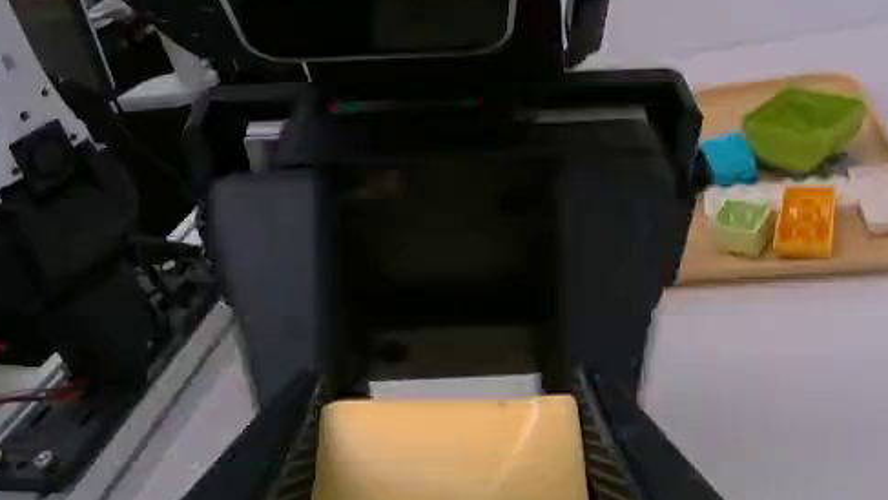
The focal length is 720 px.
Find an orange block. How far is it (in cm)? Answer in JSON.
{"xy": [805, 232], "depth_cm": 44.1}
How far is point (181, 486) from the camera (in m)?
0.427
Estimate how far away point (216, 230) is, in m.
0.119
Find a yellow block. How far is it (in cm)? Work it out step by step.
Pixel: (431, 488)
Opposite edges: (314, 487), (586, 487)
Size in the image = 586 - 314 = 272 px
True size: about 3.1 cm
Distance from the camera = focal length * true size / size in the image = 720 * 3.1 / 272 = 8.2 cm
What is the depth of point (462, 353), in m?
0.160
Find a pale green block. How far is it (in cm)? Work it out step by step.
Pixel: (743, 223)
Opposite edges: (712, 223), (771, 232)
Size in the image = sqrt((771 - 712)^2 + (232 - 223)^2) = 60 px
True size: about 3.7 cm
Distance from the camera = focal length * true size / size in the image = 720 * 3.7 / 60 = 44.4 cm
